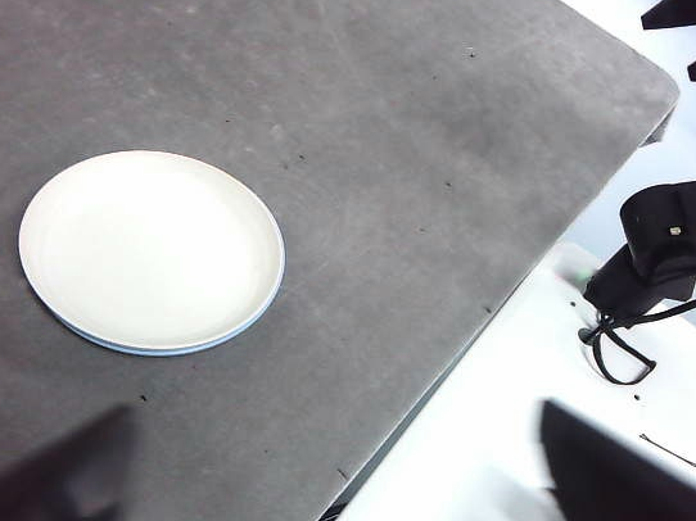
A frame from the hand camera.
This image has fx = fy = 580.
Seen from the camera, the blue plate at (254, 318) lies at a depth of 0.48 m.
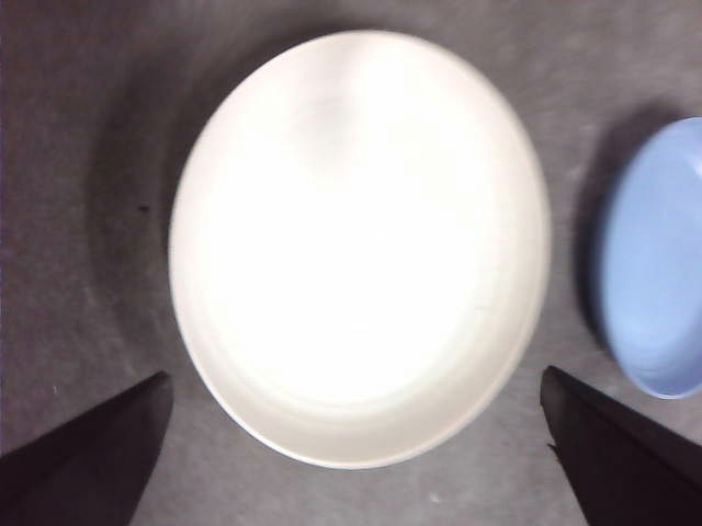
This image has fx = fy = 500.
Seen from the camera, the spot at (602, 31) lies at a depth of 0.32 m.
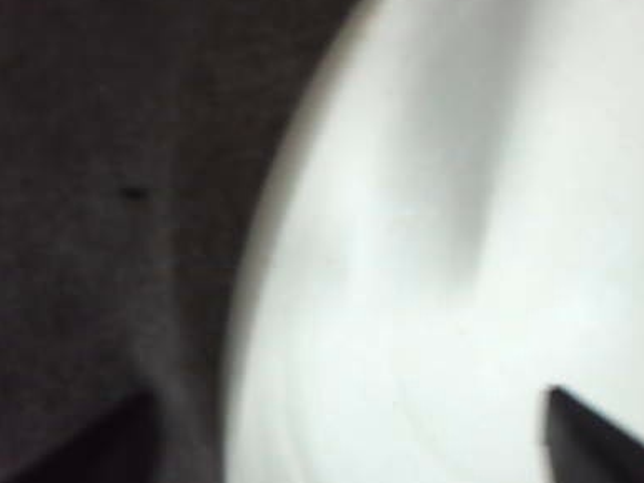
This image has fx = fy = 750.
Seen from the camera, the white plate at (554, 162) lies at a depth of 0.14 m.
